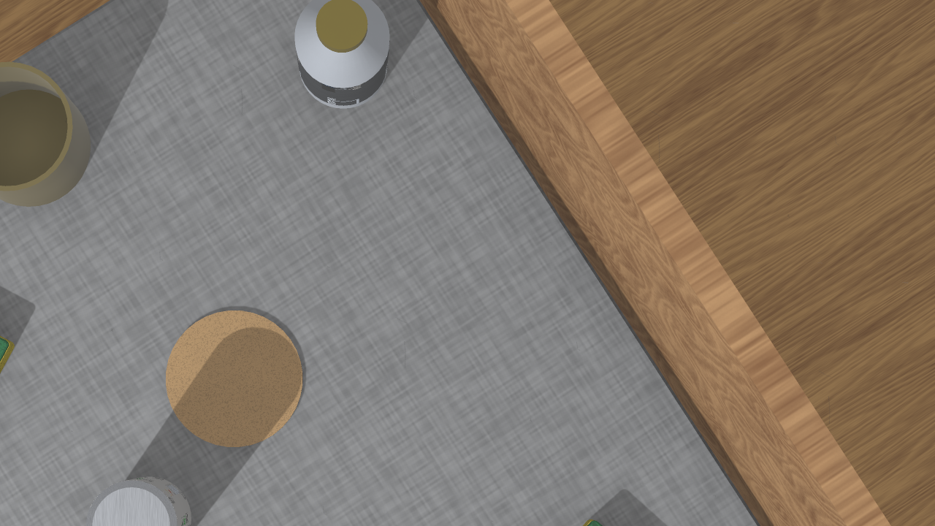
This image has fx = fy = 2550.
Relative to the camera, the coaster at pixel (234, 378) sits at a depth of 1.62m.
The Euclidean distance from the coaster at pixel (234, 378) to the bottle at pixel (342, 50) measures 0.25m.
The width of the coaster at pixel (234, 378) is 0.09m.
